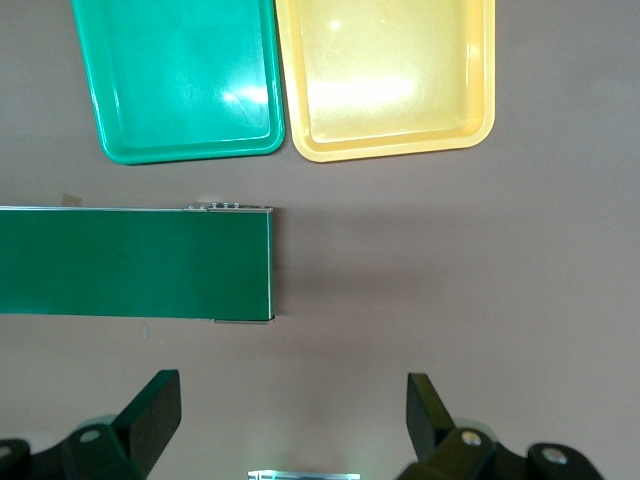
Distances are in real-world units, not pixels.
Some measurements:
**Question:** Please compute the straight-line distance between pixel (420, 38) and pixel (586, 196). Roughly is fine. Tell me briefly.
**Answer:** Just about 321 mm.

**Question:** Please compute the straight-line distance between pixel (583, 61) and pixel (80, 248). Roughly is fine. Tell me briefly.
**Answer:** Just about 708 mm.

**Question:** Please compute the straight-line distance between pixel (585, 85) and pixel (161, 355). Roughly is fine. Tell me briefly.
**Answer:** Just about 735 mm.

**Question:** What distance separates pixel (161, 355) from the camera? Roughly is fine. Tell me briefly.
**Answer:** That's 625 mm.

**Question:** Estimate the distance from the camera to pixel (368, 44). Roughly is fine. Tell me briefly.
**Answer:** That's 505 mm.

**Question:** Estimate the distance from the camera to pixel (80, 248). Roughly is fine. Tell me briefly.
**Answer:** It's 512 mm away.

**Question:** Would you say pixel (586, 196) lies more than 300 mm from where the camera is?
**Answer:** Yes

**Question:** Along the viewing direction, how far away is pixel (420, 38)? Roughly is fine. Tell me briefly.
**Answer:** Approximately 501 mm.

